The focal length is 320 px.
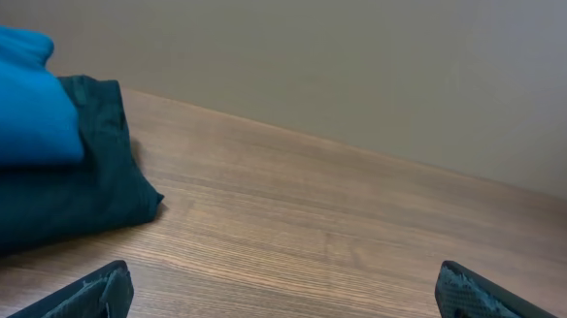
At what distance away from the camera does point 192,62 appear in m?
0.566

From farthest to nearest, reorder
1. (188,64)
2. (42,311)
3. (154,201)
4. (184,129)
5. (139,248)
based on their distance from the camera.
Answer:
(188,64)
(184,129)
(154,201)
(139,248)
(42,311)

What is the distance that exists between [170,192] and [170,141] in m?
0.123

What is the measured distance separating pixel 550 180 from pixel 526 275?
36.0 centimetres

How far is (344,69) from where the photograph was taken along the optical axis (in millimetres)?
559

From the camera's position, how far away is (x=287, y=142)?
1.877 ft

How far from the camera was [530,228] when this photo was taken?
52.6 cm

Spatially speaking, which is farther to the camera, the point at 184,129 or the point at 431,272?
the point at 184,129

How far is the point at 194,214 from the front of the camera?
0.355 m

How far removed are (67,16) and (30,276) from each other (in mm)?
474

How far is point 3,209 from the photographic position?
0.225m

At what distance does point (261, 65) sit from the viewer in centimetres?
56.3

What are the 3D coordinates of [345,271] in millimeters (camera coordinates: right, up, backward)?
(67, -123, -338)

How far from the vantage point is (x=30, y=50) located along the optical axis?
1.114ft

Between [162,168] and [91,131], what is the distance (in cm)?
10.4

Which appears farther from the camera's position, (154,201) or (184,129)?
(184,129)

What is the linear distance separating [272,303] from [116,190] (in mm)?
179

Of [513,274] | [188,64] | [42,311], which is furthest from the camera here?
[188,64]

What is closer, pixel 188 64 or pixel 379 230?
pixel 379 230

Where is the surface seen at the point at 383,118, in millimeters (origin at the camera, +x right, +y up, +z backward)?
(193, 77, -603)

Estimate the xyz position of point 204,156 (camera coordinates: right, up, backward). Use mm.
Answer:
(-116, 3, -464)

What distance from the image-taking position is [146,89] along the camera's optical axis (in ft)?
1.960

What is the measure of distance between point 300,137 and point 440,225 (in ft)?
0.932
